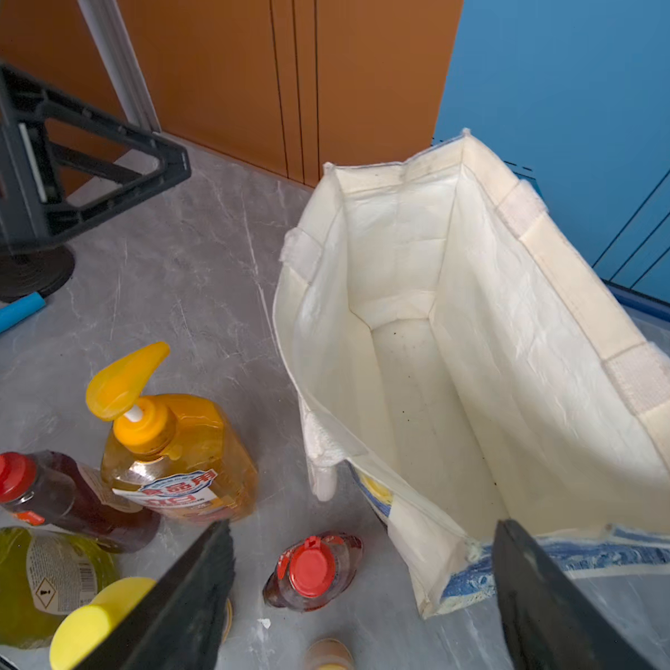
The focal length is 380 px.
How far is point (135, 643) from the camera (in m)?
0.060
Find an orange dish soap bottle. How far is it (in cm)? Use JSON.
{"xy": [179, 466], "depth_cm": 28.2}
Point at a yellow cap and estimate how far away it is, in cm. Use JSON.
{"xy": [93, 620], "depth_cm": 19.2}
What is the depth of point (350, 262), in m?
0.435
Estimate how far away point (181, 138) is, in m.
0.816
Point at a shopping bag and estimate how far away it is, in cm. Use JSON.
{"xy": [417, 243], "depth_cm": 46.8}
